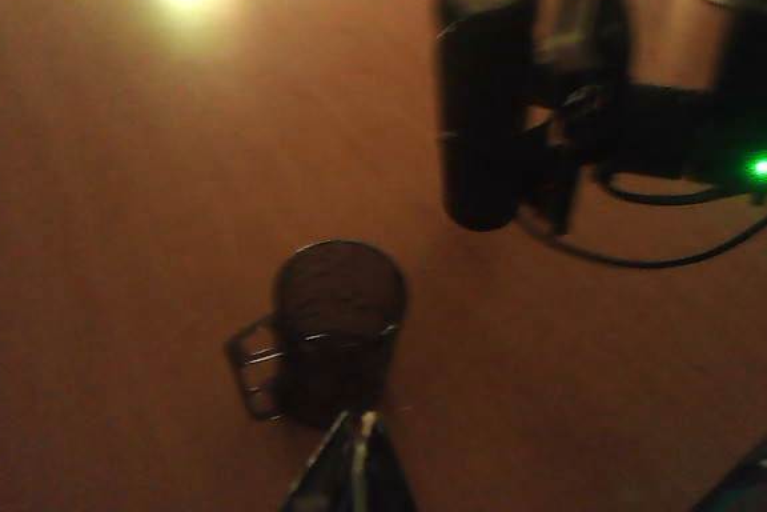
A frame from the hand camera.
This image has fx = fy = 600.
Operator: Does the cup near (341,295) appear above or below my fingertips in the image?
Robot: Above.
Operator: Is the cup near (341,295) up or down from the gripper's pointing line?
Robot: Down.
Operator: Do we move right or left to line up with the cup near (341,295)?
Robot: Left.
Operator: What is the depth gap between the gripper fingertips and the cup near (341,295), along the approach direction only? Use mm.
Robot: 242 millimeters.
